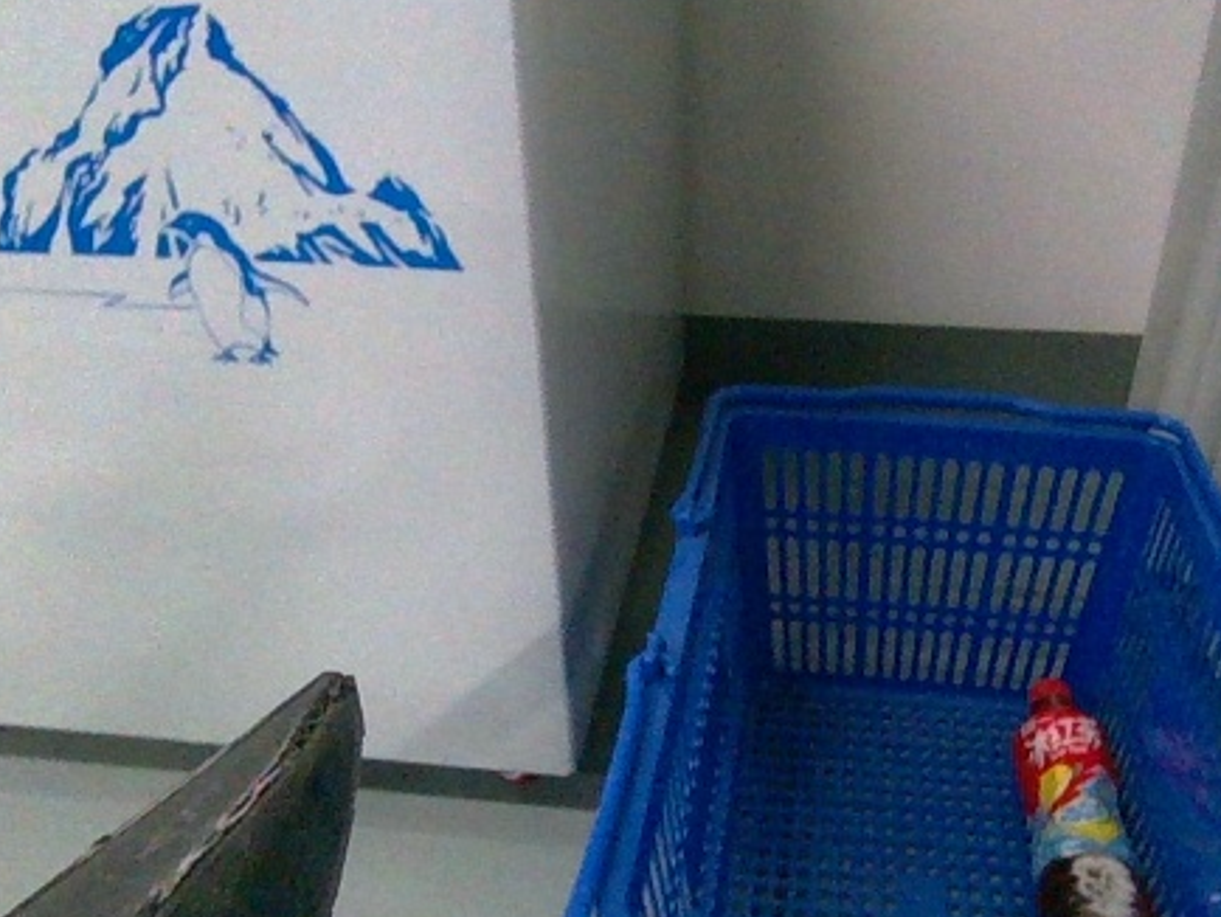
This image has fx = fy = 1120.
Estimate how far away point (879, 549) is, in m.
0.805
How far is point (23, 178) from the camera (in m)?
0.535
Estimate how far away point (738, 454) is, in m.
0.767
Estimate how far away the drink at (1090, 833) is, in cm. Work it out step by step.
Real size ≈ 5.8 cm
Edges: (1030, 846), (1124, 827)
Apparent size = √((1124 - 1030)² + (846 - 827)²) = 96 px
Distance = focal length · real size / apparent size = 1120 · 5.8 / 96 = 67.7 cm
